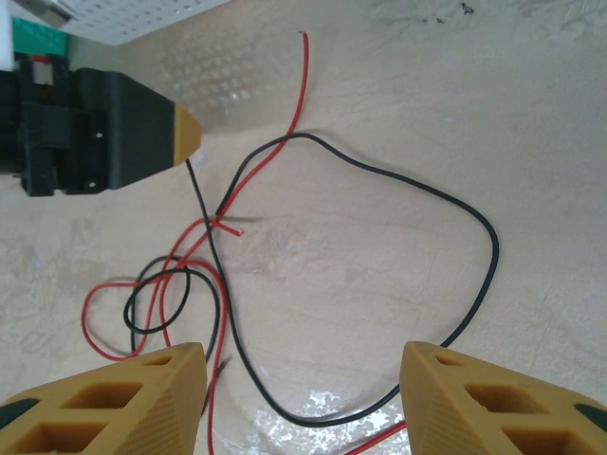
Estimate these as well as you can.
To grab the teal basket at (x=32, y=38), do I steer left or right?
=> Left.
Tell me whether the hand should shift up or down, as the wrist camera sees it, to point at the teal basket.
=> Up.
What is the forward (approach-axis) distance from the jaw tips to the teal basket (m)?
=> 0.335 metres.
